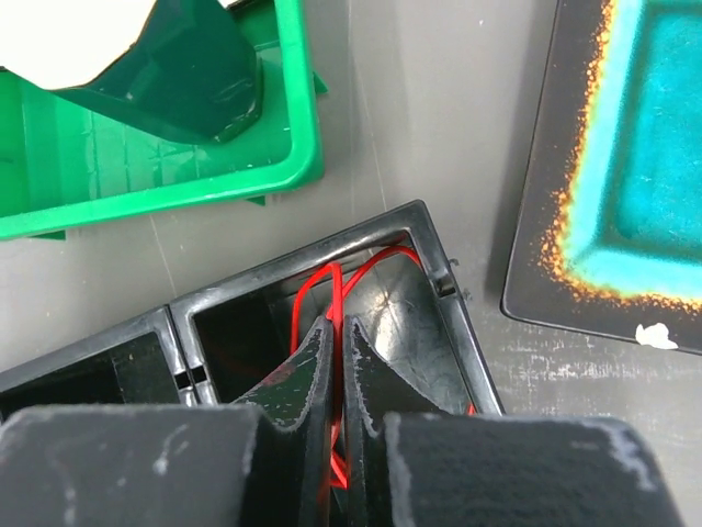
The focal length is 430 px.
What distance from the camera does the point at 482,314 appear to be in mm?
235

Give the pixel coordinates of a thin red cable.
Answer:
[294, 305]

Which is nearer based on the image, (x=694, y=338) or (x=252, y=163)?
(x=694, y=338)

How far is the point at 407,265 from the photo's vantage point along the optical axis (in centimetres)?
24.2

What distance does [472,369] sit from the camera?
159 mm

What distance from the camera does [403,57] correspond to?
9.75 inches

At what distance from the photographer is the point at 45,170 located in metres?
0.30

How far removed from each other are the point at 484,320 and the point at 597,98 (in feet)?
0.41

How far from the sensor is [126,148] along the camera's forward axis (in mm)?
289

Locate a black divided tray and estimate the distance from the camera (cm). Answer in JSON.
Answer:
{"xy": [423, 216], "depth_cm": 16.5}

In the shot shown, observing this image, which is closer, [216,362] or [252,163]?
[216,362]

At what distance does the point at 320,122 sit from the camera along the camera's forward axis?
0.849 feet

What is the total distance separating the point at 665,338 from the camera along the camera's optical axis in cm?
19.3

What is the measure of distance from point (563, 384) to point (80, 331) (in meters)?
0.31

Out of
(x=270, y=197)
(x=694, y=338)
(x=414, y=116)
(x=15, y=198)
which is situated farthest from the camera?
(x=15, y=198)

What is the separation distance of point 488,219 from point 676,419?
13.7 centimetres

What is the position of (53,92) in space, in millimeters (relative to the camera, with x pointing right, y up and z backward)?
(-116, 68, -166)

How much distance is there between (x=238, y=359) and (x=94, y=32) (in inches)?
5.85

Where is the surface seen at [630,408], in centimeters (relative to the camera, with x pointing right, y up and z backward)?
(14.3, -7.2, -21.7)
